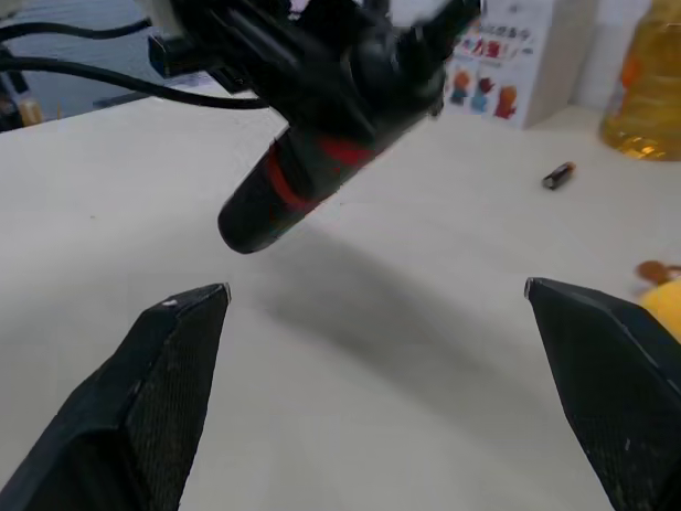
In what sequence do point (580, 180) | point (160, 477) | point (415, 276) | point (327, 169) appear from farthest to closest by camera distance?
point (580, 180)
point (415, 276)
point (327, 169)
point (160, 477)

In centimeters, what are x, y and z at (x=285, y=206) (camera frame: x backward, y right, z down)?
(-20.1, -2.5, -2.2)

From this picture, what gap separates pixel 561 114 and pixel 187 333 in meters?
0.64

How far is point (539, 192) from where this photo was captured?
0.43m

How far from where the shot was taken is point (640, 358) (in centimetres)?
6.6

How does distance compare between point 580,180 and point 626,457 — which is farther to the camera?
point 580,180

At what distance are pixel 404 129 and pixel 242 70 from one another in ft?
0.20

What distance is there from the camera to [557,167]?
472mm

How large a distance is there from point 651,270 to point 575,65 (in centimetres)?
38.1

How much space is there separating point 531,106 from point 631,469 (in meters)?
0.55

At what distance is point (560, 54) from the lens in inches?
20.76

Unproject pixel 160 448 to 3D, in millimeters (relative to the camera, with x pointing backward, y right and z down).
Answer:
(-64, -27, 29)

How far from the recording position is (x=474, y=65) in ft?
1.85

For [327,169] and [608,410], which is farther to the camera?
[327,169]

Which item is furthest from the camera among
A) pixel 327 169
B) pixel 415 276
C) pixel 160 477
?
pixel 415 276

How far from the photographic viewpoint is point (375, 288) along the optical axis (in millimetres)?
320

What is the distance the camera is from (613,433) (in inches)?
2.82

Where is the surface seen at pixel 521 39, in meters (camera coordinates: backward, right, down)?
(-0.511, 0.213, -0.255)

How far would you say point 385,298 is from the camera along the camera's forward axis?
0.31 metres

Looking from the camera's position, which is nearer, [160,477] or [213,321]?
[160,477]

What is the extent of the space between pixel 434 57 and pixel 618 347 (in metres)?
0.10

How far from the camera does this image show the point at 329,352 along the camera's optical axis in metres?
0.28

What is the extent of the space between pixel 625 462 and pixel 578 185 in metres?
0.43
